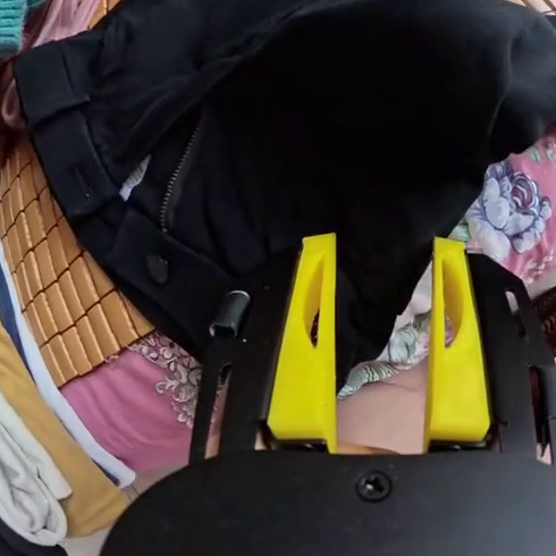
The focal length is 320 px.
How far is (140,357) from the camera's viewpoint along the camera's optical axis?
9.86 inches

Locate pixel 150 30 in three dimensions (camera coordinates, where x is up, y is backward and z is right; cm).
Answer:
(18.1, -20.1, -11.7)

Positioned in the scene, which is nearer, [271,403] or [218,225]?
[271,403]

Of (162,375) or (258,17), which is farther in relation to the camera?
(162,375)

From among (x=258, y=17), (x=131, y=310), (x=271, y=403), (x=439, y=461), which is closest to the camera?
(x=439, y=461)

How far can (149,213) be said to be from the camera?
219 millimetres

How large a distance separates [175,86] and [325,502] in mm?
240

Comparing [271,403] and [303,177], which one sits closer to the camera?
[271,403]

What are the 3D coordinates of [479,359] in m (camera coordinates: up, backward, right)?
(-0.022, -0.067, 0.048)

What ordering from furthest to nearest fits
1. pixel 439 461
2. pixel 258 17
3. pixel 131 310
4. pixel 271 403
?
pixel 131 310
pixel 258 17
pixel 271 403
pixel 439 461

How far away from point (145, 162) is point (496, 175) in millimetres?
247

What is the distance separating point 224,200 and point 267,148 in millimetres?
42

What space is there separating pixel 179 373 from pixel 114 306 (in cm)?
7.3

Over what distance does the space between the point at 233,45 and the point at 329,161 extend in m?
0.111

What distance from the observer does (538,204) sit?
0.165m

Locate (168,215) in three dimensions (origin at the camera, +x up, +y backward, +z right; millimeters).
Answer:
(39, -212, -75)

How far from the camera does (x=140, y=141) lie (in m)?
0.210

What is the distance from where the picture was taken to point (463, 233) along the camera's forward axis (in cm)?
18.1

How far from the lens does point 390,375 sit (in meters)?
0.235

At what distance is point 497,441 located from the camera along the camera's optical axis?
0.052 meters

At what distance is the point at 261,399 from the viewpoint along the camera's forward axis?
74 mm

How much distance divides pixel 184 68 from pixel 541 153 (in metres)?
0.268

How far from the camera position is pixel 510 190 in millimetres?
169
